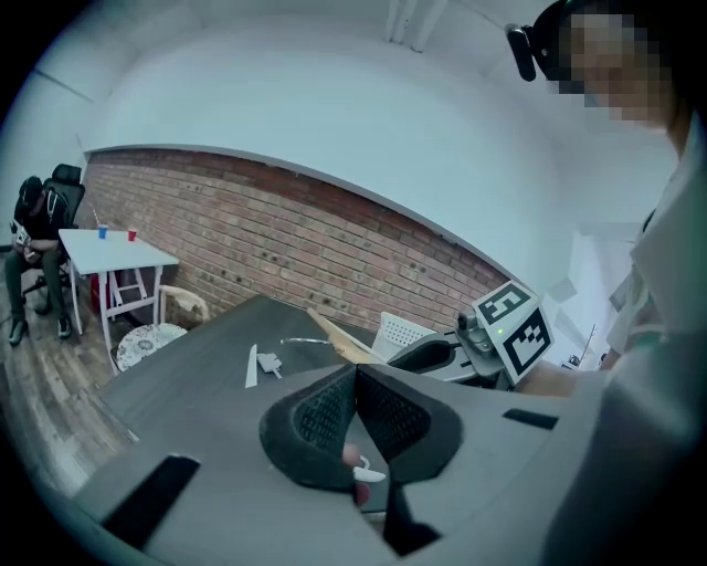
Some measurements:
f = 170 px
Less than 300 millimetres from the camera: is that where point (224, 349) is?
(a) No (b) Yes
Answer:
(a)
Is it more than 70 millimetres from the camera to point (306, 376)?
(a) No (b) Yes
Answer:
(b)
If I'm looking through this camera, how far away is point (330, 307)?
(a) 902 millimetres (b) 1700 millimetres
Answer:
(a)
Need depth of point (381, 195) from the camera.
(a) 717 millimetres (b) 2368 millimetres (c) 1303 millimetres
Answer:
(a)
